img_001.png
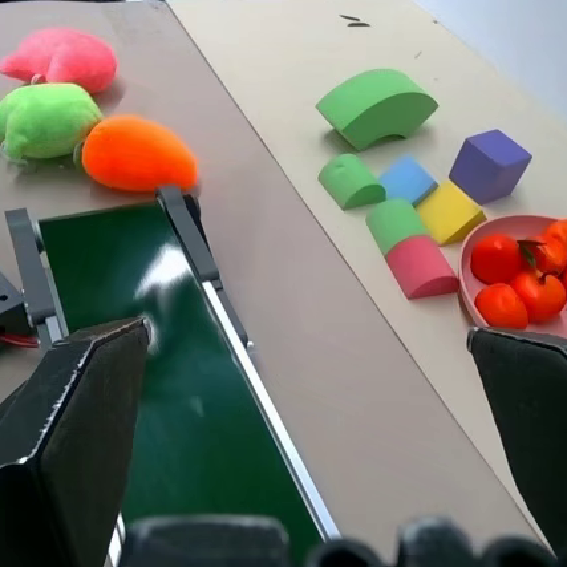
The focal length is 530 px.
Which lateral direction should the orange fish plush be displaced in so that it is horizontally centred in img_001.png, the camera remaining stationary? Right
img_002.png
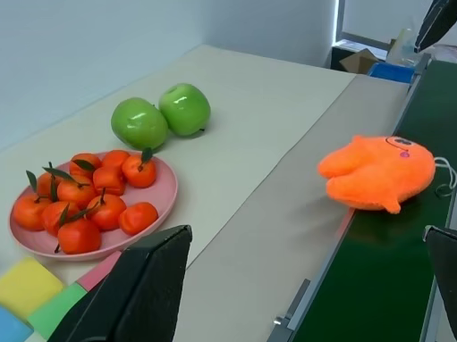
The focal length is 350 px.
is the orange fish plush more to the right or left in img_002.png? Right
